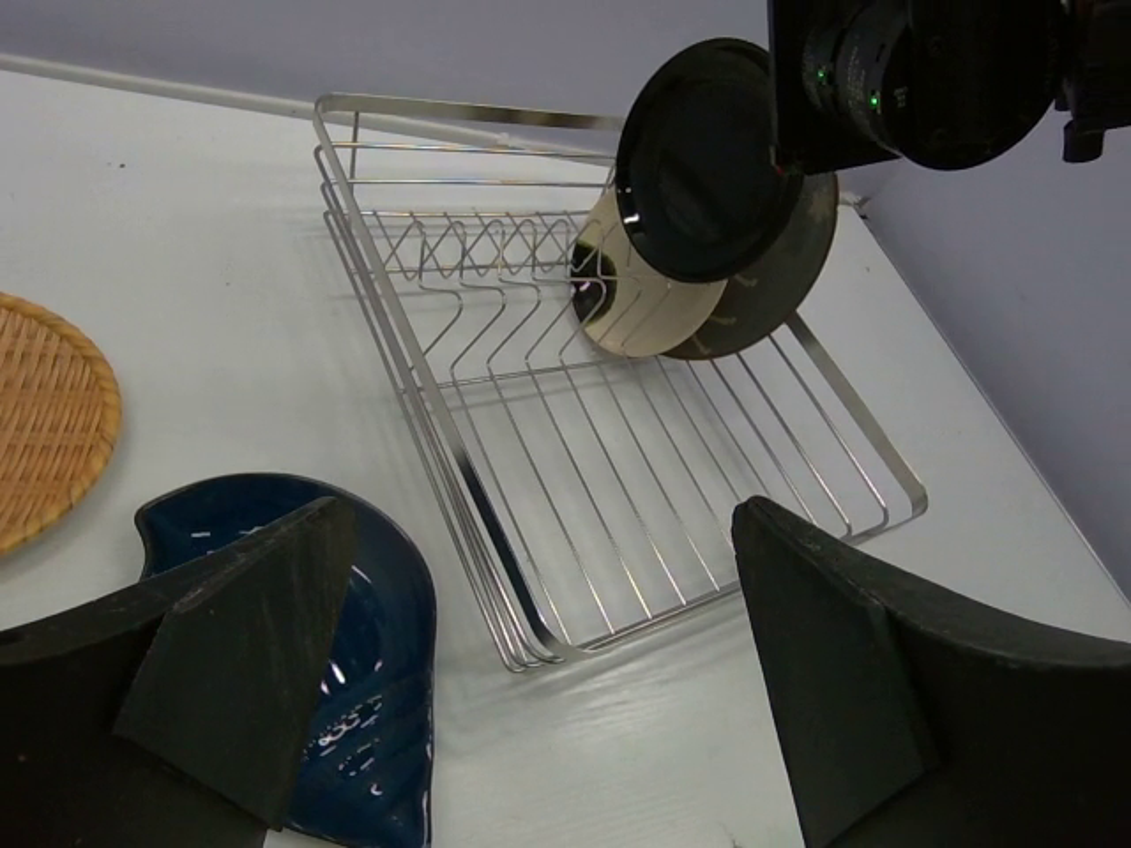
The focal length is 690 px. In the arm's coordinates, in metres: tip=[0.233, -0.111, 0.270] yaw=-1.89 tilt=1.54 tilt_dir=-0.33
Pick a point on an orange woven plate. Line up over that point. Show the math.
Orange woven plate: pixel (60, 401)
Spot straight below the gripper: (374, 752)
Error right in the image ≈ -0.198 m
Error up in the image ≈ 0.167 m
Image right, in the arm's axes = (cos(yaw), sin(yaw)) = (cos(-1.89), sin(-1.89)) = (-0.314, -0.949)
Image up, in the arm's axes = (-sin(yaw), cos(yaw)) = (0.949, -0.314)
Move = error right × image right + error up × image up = -0.198 × (-0.314, -0.949) + 0.167 × (0.949, -0.314) = (0.221, 0.135) m
Goal = tip + move = (0.233, -0.111) + (0.221, 0.135) = (0.454, 0.024) m
Distance to move = √(0.221² + 0.135²) = 0.259 m
Lined up already (within 0.02 m)? 0.259 ≥ 0.02, so no
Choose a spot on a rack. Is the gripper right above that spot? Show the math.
Rack: pixel (591, 472)
Spot straight below the gripper: (374, 752)
Error right in the image ≈ 0.127 m
Error up in the image ≈ 0.206 m
Image right, in the arm's axes = (cos(yaw), sin(yaw)) = (cos(-1.89), sin(-1.89)) = (-0.314, -0.949)
Image up, in the arm's axes = (-sin(yaw), cos(yaw)) = (0.949, -0.314)
Move = error right × image right + error up × image up = 0.127 × (-0.314, -0.949) + 0.206 × (0.949, -0.314) = (0.156, -0.185) m
Goal = tip + move = (0.233, -0.111) + (0.156, -0.185) = (0.389, -0.296) m
Distance to move = √(0.156² + (-0.185)²) = 0.242 m
Lined up (within 0.02 m)? 0.242 ≥ 0.02, so no
